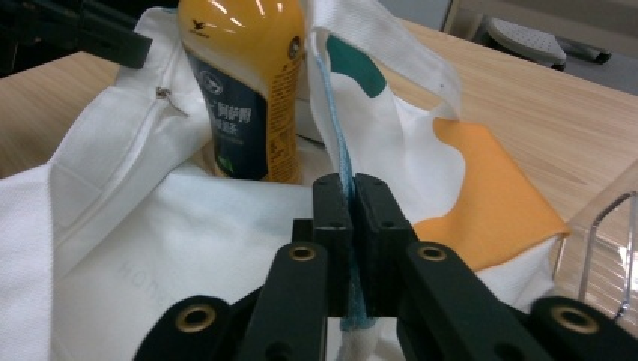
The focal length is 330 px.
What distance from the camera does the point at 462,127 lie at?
22.7 cm

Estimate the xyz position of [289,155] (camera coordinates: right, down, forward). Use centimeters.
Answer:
(-1.8, -1.5, 20.6)

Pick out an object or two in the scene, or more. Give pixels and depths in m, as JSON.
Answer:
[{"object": "bottle", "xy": [249, 83], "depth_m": 0.154}]

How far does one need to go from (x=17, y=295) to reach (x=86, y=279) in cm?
6.5

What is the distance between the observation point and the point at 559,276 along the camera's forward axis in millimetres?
207

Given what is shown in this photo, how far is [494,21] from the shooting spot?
167.2 cm

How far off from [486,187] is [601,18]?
1303 mm

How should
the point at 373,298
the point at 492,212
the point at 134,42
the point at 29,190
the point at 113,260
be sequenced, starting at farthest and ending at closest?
the point at 134,42 → the point at 113,260 → the point at 492,212 → the point at 29,190 → the point at 373,298

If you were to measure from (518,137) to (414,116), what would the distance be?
114mm

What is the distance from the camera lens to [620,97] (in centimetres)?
35.7

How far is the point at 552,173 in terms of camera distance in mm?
270

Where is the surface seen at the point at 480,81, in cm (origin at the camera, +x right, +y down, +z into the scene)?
(18.1, -10.9, 36.2)

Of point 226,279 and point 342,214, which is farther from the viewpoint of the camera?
point 226,279

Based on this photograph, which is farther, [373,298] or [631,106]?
[631,106]

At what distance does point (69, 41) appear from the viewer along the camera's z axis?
0.192 metres

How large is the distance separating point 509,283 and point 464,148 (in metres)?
0.091

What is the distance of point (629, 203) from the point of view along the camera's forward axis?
25.2 centimetres

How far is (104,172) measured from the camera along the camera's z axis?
0.170 m
